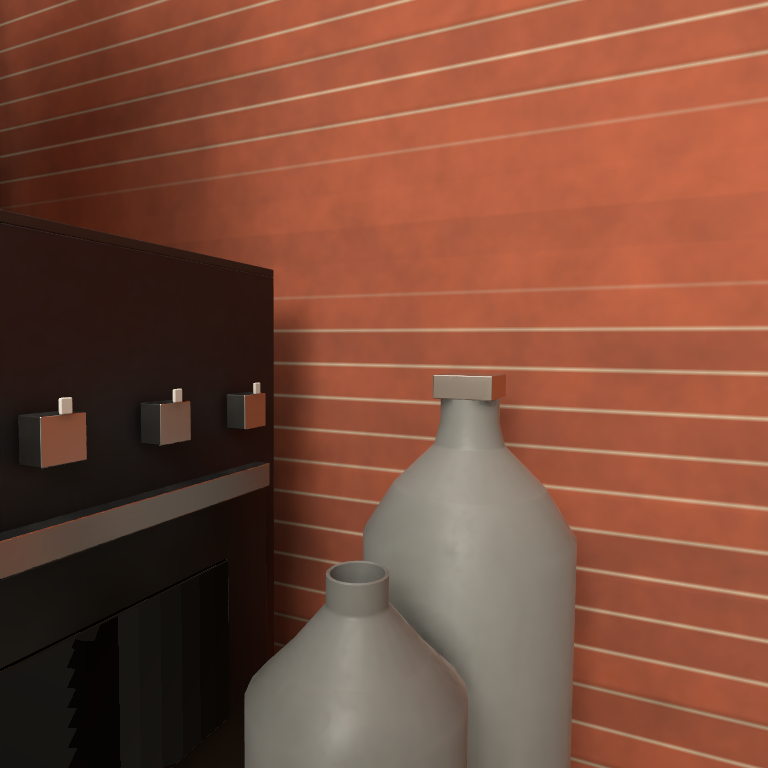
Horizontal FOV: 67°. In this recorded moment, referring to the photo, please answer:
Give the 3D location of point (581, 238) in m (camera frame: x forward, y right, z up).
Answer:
(1.073, 0.364, 0.268)

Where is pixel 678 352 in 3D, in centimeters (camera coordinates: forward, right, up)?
(101.6, 51.5, 5.5)

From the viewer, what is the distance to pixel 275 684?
27.12 inches

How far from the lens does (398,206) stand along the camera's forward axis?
1.219 metres

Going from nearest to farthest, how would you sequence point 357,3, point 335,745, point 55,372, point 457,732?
1. point 335,745
2. point 457,732
3. point 55,372
4. point 357,3

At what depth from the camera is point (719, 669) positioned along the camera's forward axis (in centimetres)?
101.4

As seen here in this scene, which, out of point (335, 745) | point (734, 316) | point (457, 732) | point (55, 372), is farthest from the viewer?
point (734, 316)

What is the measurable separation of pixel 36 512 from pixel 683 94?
117.5cm

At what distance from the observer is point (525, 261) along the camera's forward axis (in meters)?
1.116

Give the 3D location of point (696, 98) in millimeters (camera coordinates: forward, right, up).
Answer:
(986, 530, 484)

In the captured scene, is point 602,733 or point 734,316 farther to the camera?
point 602,733

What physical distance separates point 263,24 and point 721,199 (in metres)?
1.050

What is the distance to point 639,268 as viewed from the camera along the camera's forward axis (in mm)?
1035

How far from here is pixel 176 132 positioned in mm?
1454

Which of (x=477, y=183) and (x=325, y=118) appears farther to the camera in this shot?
(x=325, y=118)

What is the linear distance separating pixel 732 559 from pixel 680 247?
0.544 metres

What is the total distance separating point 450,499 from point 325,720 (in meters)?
0.355

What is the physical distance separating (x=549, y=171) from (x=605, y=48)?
0.225 metres

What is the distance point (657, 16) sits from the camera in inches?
39.53

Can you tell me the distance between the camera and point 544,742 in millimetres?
870

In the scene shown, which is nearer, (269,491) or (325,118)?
(269,491)

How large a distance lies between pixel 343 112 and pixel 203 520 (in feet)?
2.932

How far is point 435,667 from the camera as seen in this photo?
717mm
